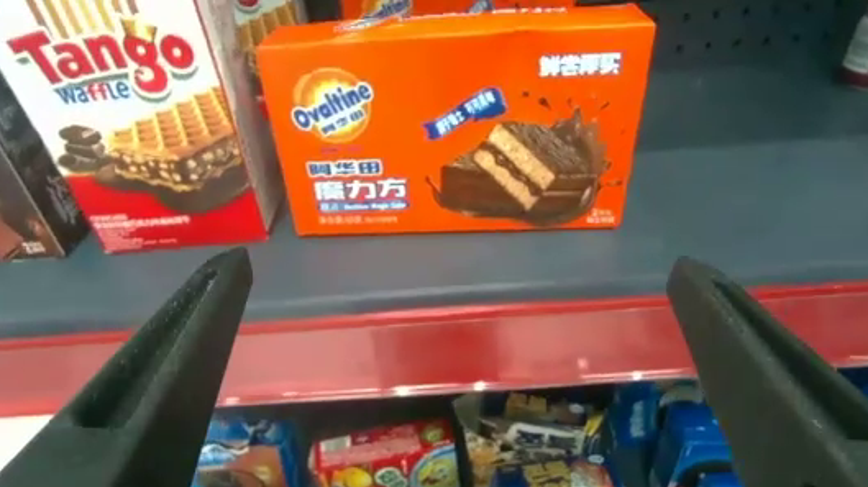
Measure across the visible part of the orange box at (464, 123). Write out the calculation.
True size: about 16.2 cm
Edge pixels: (275, 133), (638, 115)
Size in pixels = sqrt((638 - 275)^2 + (133 - 115)^2) = 363 px
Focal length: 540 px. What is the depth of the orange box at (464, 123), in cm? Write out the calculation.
Distance from the camera = focal length * true size / size in pixels = 540 * 16.2 / 363 = 24.1 cm
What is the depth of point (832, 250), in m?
0.246
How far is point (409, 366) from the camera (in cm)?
23.6
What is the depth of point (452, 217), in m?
0.265
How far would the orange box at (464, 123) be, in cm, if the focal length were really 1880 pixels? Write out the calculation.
Distance from the camera = focal length * true size / size in pixels = 1880 * 16.2 / 363 = 83.9 cm
